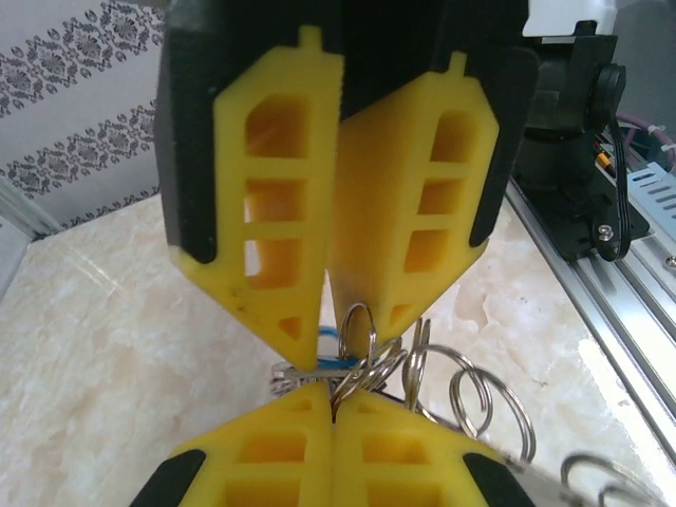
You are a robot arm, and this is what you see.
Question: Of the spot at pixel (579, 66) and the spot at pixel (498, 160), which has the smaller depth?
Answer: the spot at pixel (498, 160)

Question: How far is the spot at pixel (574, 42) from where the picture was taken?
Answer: 28.0cm

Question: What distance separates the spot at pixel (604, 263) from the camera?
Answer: 33.7cm

